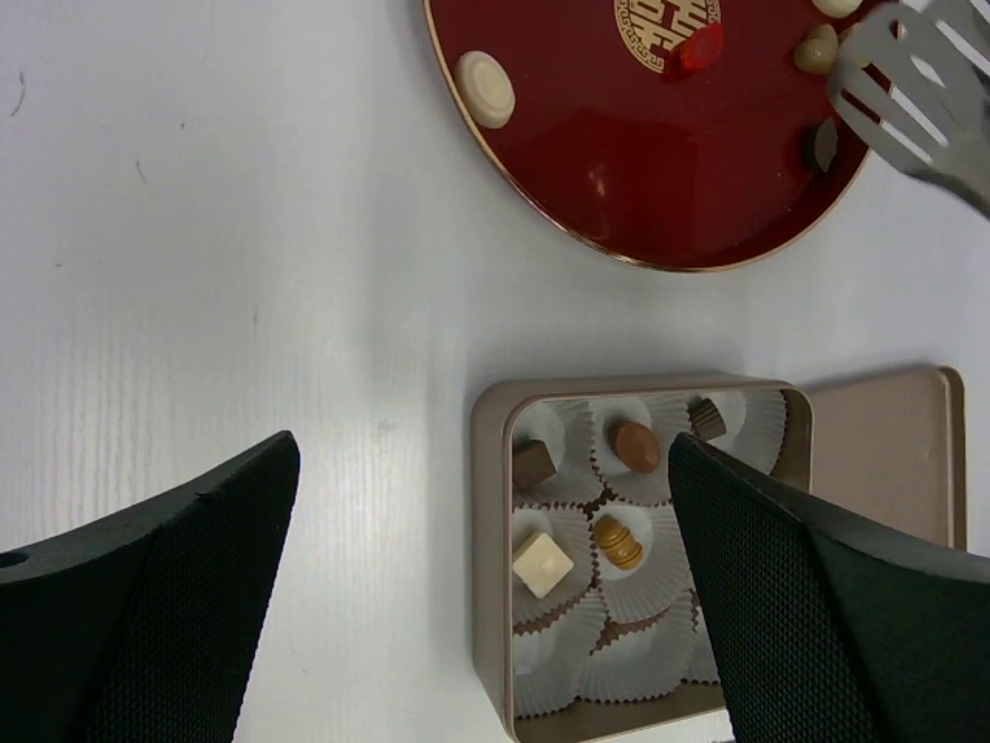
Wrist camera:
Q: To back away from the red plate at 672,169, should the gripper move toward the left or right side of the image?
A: left
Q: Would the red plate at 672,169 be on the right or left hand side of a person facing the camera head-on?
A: left
